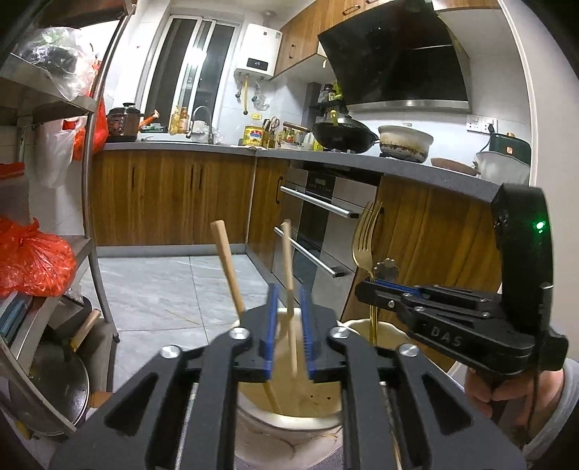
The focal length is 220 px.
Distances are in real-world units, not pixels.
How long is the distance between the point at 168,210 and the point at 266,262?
0.731m

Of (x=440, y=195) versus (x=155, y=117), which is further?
(x=155, y=117)

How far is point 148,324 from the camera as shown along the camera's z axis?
2.658 ft

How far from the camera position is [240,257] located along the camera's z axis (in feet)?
5.358

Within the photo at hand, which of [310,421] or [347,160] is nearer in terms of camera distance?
[310,421]

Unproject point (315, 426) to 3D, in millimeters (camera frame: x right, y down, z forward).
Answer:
(11, 74, 63)

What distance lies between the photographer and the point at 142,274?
45.26 inches

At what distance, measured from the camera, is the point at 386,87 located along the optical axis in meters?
0.965

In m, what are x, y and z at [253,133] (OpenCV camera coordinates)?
(-0.272, -0.840, 1.657)

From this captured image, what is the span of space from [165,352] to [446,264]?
1.790 ft

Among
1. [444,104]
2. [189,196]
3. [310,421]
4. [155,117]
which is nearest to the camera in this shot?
[310,421]

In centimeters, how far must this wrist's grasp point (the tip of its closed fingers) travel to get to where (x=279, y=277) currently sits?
107.8

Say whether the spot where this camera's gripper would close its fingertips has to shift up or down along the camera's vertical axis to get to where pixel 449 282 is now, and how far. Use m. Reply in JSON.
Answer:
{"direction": "down", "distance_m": 0.070}

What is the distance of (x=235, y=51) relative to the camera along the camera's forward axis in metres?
1.527

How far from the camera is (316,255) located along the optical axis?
887 millimetres

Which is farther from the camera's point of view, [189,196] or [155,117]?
[155,117]

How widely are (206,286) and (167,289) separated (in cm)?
23.1

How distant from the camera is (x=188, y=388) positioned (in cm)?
6.0

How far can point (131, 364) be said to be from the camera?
0.582 meters

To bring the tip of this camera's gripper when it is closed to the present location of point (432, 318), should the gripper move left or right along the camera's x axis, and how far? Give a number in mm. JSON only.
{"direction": "right", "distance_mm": 81}

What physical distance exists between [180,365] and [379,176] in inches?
26.06

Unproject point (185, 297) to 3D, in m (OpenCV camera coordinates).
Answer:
(-0.542, 0.322, 1.071)

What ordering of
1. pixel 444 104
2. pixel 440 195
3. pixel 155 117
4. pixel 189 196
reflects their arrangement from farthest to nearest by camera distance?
pixel 155 117 → pixel 189 196 → pixel 444 104 → pixel 440 195

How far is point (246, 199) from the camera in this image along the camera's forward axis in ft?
5.089

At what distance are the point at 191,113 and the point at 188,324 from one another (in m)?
1.783

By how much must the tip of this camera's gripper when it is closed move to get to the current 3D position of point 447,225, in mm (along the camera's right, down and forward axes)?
(372, -62, 285)

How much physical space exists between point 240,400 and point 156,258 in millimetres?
1575
